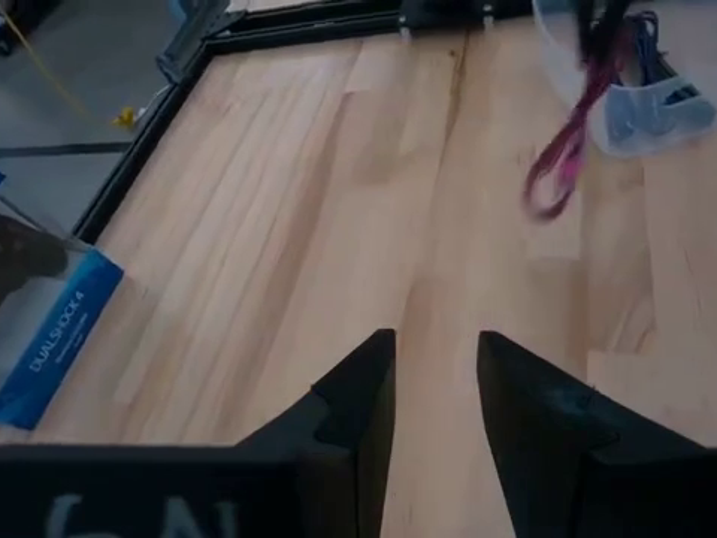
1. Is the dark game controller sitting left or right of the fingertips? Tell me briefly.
The dark game controller lies to the gripper's left.
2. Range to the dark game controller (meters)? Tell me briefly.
The camera sees the dark game controller at a depth of 0.400 m.
